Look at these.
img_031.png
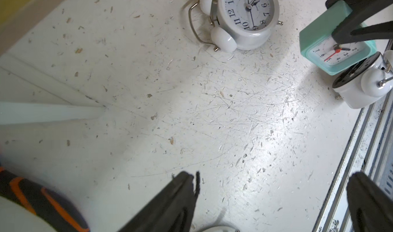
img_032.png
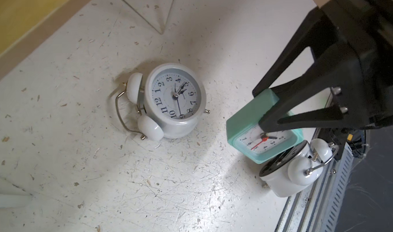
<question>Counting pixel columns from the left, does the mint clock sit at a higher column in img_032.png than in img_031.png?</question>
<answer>no</answer>
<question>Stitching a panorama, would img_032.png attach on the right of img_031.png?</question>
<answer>yes</answer>
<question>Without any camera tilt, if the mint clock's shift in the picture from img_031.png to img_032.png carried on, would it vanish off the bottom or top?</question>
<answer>bottom</answer>
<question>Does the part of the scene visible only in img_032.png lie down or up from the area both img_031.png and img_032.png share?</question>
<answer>up</answer>
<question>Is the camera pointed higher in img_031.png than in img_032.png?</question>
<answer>no</answer>
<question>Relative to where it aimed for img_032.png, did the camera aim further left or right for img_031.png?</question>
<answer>left</answer>
